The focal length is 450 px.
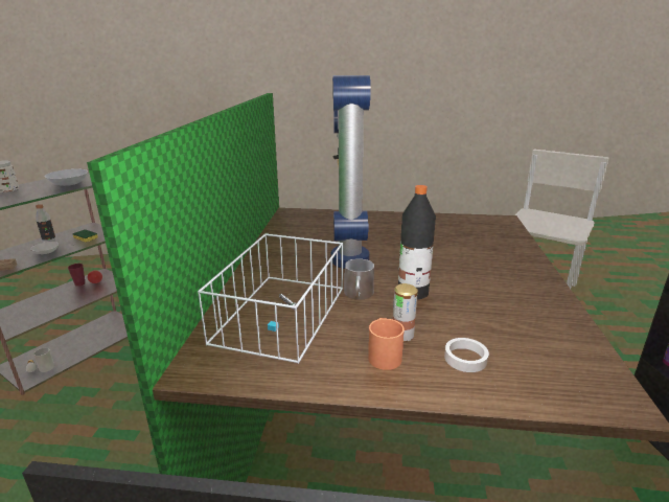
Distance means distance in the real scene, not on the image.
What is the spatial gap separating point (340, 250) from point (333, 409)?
2.082 ft

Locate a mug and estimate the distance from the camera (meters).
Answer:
(386, 348), 0.960 meters

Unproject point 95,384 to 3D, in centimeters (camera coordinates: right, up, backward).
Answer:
(-112.9, -63.0, -213.3)

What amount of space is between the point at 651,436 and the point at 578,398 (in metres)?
0.129

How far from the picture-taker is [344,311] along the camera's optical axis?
1.201 meters

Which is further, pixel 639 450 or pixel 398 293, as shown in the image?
pixel 639 450

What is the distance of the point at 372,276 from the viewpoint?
124.7cm

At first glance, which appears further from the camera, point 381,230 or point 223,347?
point 381,230

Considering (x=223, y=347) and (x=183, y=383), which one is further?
(x=223, y=347)

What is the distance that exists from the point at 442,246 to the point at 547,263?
0.337 m

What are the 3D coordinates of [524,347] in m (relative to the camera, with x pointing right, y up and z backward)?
(0.443, -0.226, -1.053)

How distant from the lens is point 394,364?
38.66 inches

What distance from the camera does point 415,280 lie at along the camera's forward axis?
48.38 inches

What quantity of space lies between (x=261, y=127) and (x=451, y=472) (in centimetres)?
146.0

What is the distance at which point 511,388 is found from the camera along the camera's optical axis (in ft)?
3.044

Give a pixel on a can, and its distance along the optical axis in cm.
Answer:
(406,309), 103.2 cm

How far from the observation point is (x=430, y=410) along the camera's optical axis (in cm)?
87.3

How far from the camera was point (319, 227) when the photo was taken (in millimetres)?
1755

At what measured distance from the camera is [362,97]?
4.144 feet
